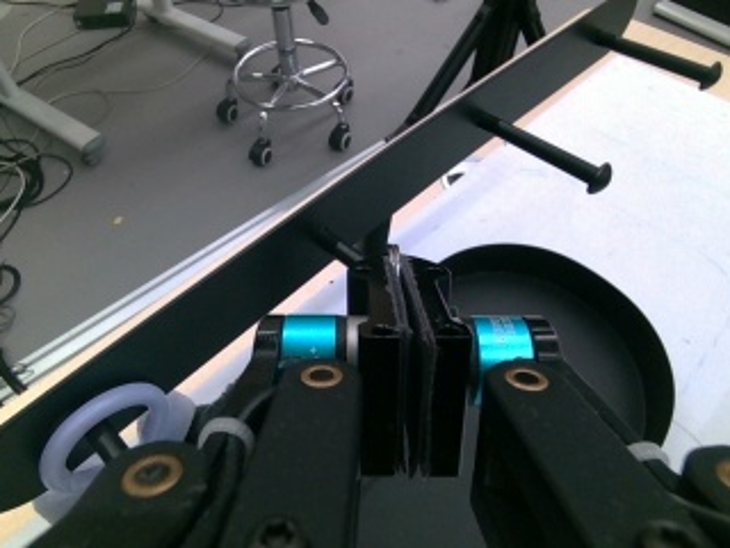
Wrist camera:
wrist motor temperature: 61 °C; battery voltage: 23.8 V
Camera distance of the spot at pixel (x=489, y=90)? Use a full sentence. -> Looking through the camera, the spot at pixel (x=489, y=90) is about 148 mm away.
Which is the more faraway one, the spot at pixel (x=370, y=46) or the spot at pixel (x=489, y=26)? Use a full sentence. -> Of the spot at pixel (x=370, y=46) and the spot at pixel (x=489, y=26), the one sitting further away is the spot at pixel (x=370, y=46).
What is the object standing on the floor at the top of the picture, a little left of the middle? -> The wheeled base of a chair
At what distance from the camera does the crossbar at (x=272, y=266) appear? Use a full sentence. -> From the lens, the crossbar at (x=272, y=266) is about 116 mm away.
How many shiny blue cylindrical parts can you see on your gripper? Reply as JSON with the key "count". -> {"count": 2}
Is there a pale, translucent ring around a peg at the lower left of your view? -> Yes, a pale, translucent ring is around a peg there.
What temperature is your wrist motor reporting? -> My wrist motor is reporting 61 °C.
